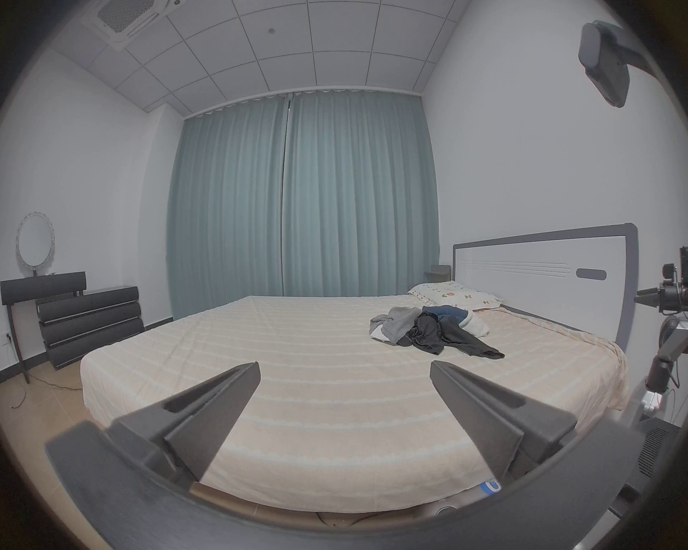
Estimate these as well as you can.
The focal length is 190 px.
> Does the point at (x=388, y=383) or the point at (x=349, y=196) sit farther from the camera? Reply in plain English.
The more distant is the point at (x=349, y=196).
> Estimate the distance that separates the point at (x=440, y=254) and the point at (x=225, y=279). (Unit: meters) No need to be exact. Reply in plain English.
Estimated: 2.4 m.
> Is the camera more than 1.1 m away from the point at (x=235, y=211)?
Yes
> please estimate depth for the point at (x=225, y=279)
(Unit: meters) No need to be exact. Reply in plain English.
Estimated at 1.9 m.
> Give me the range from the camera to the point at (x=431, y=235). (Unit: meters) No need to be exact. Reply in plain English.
Looks like 1.9 m.
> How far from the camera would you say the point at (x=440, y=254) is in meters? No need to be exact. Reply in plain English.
The point at (x=440, y=254) sits about 1.9 m away.
